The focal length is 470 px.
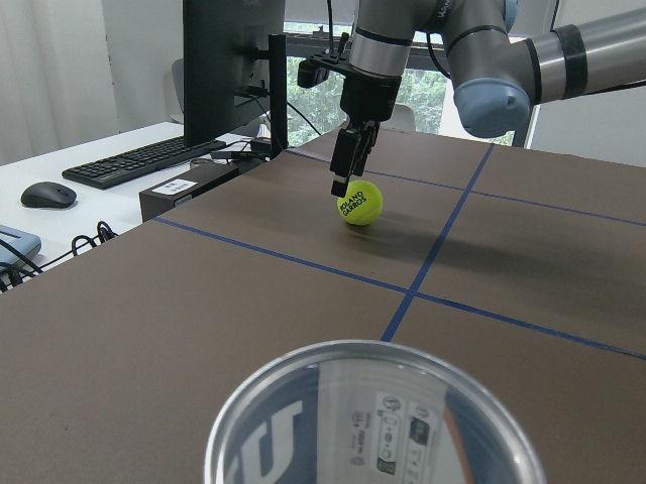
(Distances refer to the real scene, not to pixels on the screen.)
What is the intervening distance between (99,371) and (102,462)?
10.0cm

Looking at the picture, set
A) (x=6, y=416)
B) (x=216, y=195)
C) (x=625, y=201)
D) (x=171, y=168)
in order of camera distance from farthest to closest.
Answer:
(x=171, y=168)
(x=625, y=201)
(x=216, y=195)
(x=6, y=416)

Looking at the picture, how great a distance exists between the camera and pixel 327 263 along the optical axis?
611 mm

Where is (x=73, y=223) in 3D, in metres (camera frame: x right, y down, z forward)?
(-0.478, -0.039, 0.895)

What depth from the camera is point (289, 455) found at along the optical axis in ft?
0.668

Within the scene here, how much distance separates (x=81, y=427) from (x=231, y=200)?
1.541 feet

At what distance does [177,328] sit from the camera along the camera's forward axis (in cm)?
47.8

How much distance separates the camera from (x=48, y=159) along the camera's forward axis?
3.978 feet

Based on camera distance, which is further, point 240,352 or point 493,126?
point 493,126

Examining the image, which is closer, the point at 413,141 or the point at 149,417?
the point at 149,417

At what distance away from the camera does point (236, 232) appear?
26.60 inches

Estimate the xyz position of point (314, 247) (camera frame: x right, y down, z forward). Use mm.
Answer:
(-12, 5, 649)

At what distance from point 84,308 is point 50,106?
216.1cm

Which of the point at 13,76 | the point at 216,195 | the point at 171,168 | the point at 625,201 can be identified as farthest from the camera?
the point at 13,76

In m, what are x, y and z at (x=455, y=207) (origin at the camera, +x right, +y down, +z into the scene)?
(0.229, -0.064, 0.809)

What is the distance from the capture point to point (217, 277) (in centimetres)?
56.6

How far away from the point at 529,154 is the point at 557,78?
26.42 inches

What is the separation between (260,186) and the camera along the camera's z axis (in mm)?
847

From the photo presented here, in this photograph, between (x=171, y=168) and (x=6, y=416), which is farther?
(x=171, y=168)

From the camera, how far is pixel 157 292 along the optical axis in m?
0.531

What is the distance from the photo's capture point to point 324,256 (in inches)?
24.80

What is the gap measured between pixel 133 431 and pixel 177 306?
0.552ft

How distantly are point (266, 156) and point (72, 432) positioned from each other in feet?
3.020
